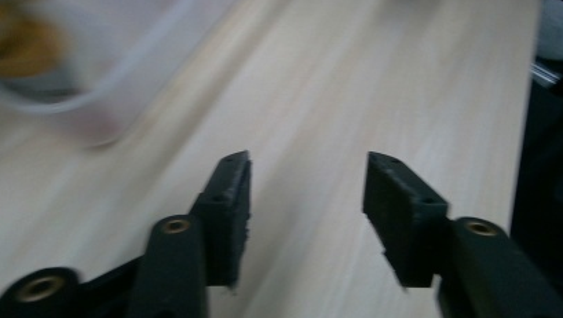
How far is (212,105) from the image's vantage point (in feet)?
0.577

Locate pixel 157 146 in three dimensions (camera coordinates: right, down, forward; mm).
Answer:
(-67, -7, 161)

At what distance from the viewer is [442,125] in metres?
0.201

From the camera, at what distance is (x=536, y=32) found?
257 mm

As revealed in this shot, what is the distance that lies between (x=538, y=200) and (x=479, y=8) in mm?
172

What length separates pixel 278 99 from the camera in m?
0.185

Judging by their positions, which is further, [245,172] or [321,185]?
[321,185]

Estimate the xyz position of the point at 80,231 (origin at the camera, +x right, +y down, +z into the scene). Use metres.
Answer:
(-0.094, 0.034, 0.139)

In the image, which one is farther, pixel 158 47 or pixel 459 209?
pixel 459 209

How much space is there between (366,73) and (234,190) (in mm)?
159

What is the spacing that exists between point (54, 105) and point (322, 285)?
13.8cm

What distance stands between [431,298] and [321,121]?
0.114 meters

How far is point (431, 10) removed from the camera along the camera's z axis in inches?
9.62

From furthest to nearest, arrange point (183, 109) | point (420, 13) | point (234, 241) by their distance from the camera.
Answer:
1. point (420, 13)
2. point (183, 109)
3. point (234, 241)

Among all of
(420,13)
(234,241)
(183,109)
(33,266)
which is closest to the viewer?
(234,241)

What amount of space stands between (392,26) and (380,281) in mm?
185

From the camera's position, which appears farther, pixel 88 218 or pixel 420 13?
pixel 420 13

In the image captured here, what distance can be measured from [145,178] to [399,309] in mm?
146

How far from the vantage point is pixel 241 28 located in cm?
20.1

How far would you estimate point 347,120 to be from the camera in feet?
0.619

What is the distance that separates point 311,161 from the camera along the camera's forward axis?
17.3 cm

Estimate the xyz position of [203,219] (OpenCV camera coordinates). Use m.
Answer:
(-0.019, 0.015, 0.073)

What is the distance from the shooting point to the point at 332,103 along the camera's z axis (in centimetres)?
19.1
